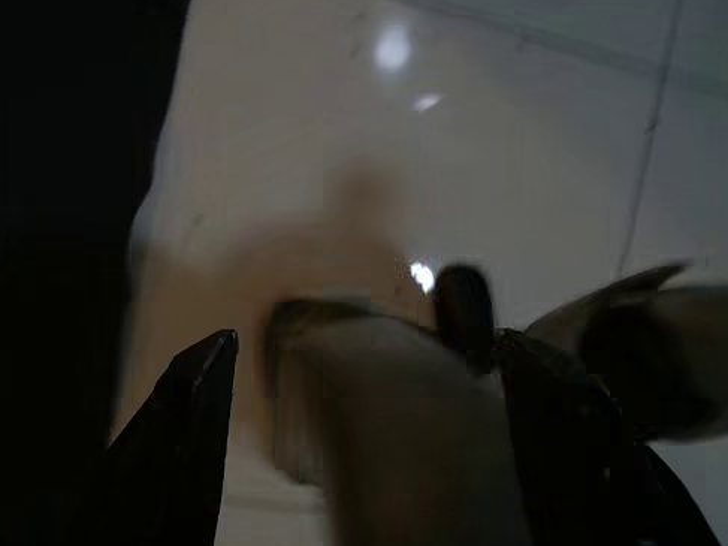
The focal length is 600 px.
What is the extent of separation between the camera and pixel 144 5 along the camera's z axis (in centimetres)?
53.6

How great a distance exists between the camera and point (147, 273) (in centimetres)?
56.4

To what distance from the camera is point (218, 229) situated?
1.914ft

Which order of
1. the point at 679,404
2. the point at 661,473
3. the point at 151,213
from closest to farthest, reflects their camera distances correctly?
the point at 661,473 → the point at 679,404 → the point at 151,213

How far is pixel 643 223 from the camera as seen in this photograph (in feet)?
2.391

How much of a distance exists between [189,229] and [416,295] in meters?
0.246

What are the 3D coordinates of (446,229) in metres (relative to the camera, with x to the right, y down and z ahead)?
(0.086, -0.046, 0.650)

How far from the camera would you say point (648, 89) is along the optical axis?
712 millimetres

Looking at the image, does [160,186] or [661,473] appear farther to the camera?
[160,186]

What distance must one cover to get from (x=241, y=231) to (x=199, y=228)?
0.135ft

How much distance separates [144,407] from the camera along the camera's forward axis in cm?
8.3

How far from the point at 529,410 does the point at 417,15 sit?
23.72 inches

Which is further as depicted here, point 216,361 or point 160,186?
point 160,186

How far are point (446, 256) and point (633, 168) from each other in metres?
0.256

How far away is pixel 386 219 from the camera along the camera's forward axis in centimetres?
63.0

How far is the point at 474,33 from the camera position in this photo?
0.645 metres

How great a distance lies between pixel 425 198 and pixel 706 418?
1.244ft

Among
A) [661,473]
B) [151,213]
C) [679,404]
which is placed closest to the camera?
[661,473]

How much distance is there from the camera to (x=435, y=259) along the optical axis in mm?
649

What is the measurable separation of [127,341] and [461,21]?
0.472 meters

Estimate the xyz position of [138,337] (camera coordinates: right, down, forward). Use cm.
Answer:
(-21.8, 6.2, 56.3)

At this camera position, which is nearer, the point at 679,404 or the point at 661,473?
the point at 661,473

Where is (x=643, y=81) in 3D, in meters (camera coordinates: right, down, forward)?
(0.319, -0.219, 0.709)
